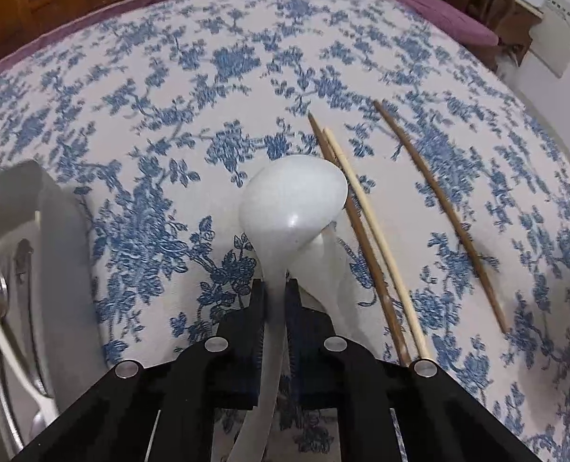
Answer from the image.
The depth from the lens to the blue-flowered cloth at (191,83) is 22.6 centimetres.
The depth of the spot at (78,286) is 12.5 centimetres.
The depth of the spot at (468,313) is 14.8 centimetres.
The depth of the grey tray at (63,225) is 12.4 centimetres.
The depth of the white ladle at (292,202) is 12.9 centimetres.
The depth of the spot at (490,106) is 25.4 centimetres.
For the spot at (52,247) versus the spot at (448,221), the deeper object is the spot at (448,221).
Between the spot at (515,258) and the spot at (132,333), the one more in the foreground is the spot at (132,333).
